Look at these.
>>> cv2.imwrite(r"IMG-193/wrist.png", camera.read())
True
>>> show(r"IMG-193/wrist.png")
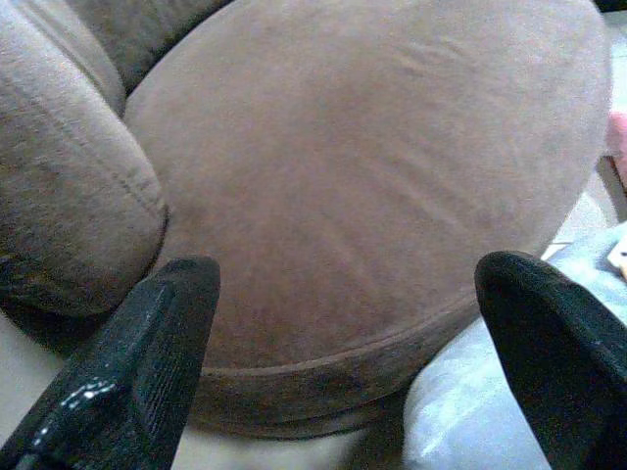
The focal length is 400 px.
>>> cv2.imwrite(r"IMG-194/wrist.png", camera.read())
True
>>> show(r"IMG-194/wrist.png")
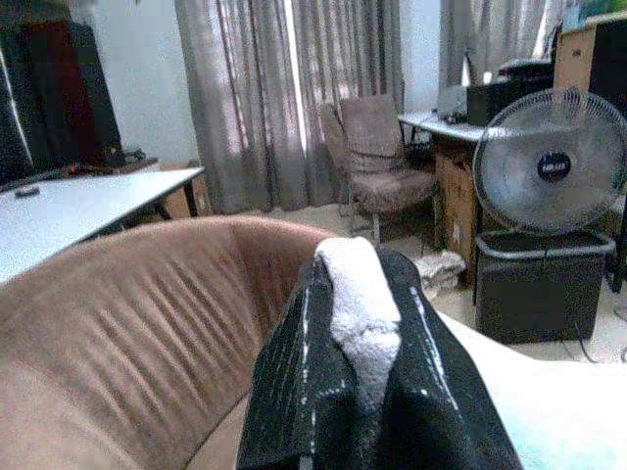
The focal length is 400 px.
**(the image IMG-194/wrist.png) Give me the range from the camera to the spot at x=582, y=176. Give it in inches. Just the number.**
49.3

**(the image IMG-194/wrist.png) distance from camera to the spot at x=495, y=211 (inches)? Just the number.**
52.7

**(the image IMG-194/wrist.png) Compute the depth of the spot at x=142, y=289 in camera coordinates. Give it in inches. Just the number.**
27.1

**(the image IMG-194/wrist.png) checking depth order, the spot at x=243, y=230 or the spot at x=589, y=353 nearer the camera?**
spot at x=243, y=230

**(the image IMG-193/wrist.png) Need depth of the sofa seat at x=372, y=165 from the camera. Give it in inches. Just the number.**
11.8

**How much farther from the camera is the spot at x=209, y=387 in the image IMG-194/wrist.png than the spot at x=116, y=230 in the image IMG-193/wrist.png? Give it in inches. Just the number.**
18.5

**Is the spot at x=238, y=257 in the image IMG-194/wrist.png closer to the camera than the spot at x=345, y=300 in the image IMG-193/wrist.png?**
No.

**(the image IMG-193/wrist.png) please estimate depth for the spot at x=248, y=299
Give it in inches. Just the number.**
11.0

